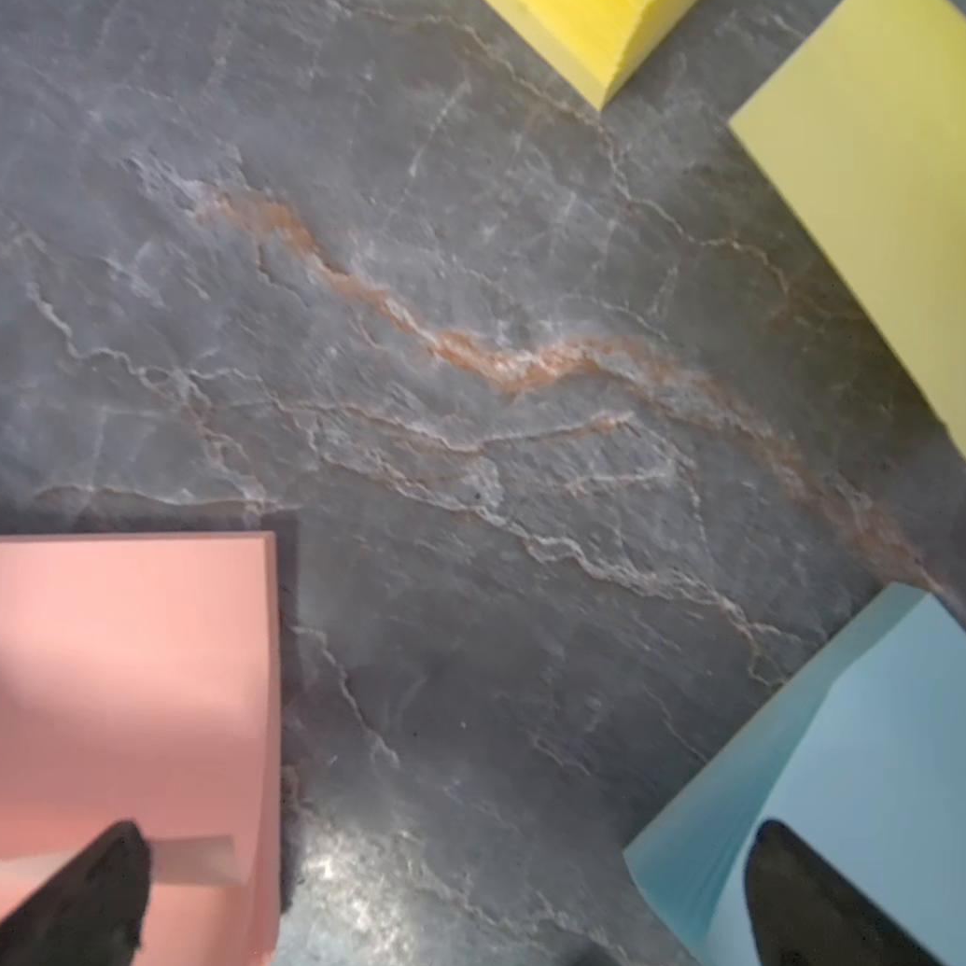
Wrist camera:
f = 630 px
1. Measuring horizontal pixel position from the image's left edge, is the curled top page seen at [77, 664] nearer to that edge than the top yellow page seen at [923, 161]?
yes
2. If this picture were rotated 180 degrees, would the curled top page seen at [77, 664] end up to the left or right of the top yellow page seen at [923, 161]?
right
